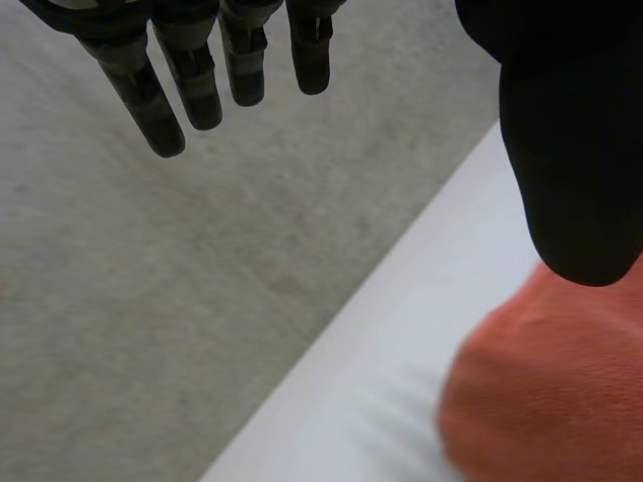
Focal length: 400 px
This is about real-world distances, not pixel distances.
Prompt: How far apart, point to point, are pixel (465, 125) and pixel (173, 373)? Roughly is fine.
Response: Close to 0.74 metres.

Prompt: Looking at this photo, what's the depth of pixel (230, 375)? Roughly is fine.
Response: 0.64 metres.

Prompt: From where this photo was taken, how far away is pixel (174, 264)? Roughly is fine.
Response: That's 0.63 metres.

